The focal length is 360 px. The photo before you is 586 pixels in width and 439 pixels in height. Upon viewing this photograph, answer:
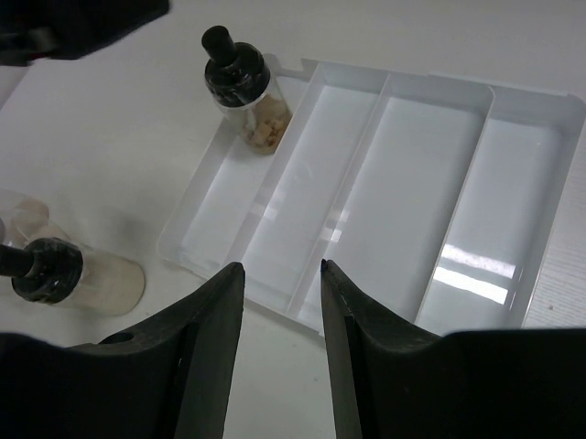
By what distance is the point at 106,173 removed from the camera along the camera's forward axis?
18.79 inches

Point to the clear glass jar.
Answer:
(24,215)

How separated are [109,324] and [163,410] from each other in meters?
0.392

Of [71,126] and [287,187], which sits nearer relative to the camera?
[287,187]

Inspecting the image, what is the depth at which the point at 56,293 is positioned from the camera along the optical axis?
31.0cm

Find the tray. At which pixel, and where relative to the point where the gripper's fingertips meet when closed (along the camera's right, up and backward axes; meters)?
(540,211), offset (0.217, 0.028, -0.159)

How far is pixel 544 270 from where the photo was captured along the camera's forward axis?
0.296 meters

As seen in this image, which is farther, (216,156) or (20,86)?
(20,86)

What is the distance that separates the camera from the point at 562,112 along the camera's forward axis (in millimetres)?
312

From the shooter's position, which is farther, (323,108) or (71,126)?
(71,126)

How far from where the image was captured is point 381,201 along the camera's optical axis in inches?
13.87

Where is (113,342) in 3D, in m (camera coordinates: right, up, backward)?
(-0.035, -0.023, -0.069)

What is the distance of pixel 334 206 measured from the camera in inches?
14.16

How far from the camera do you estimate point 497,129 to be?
1.127ft

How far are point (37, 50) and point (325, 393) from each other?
31.2 centimetres

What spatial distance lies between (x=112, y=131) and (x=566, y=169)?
1.738 feet

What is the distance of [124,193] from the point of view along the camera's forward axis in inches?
17.99

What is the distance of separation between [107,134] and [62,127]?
0.095 metres

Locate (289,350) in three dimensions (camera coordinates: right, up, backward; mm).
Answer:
(-5, -118, -332)
